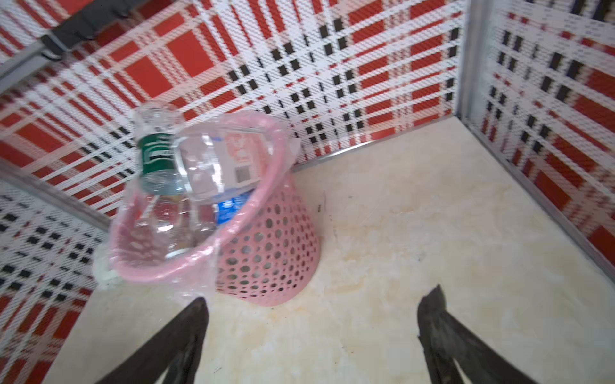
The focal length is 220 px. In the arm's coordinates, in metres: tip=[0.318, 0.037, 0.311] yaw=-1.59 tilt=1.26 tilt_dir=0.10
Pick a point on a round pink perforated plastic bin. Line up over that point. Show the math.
Round pink perforated plastic bin: at (267, 245)
Where the gripper would land: (386, 382)
Gap right in the picture ≈ -0.102 m
Gap up in the picture ≈ 0.117 m
Picture right, in the arm's axes = (cos(yaw), sin(yaw)) = (cos(-1.59), sin(-1.59)) = (-0.019, -1.000)
Picture up, in the arm's axes = (-sin(yaw), cos(yaw)) = (1.000, -0.019)
Move = gap right · picture right + gap up · picture up = -0.102 · (-0.019, -1.000) + 0.117 · (1.000, -0.019) = (0.119, 0.100) m
Target = tip + move = (0.318, 0.037) + (0.119, 0.100) = (0.437, 0.137) m
Distance to move = √(0.119² + 0.100²) = 0.155 m
Lined up before the move (within 0.02 m)? 0.155 ≥ 0.02, so no
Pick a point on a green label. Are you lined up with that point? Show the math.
Green label: at (154, 144)
Where the gripper would land: (386, 382)
Gap right in the picture ≈ -0.202 m
Gap up in the picture ≈ 0.194 m
Picture right, in the arm's axes = (cos(yaw), sin(yaw)) = (cos(-1.59), sin(-1.59)) = (-0.019, -1.000)
Picture up, in the arm's axes = (-sin(yaw), cos(yaw)) = (1.000, -0.019)
Move = gap right · picture right + gap up · picture up = -0.202 · (-0.019, -1.000) + 0.194 · (1.000, -0.019) = (0.198, 0.198) m
Target = tip + move = (0.318, 0.037) + (0.198, 0.198) = (0.516, 0.235) m
Distance to move = √(0.198² + 0.198²) = 0.280 m
Lined up (within 0.02 m)? 0.280 ≥ 0.02, so no
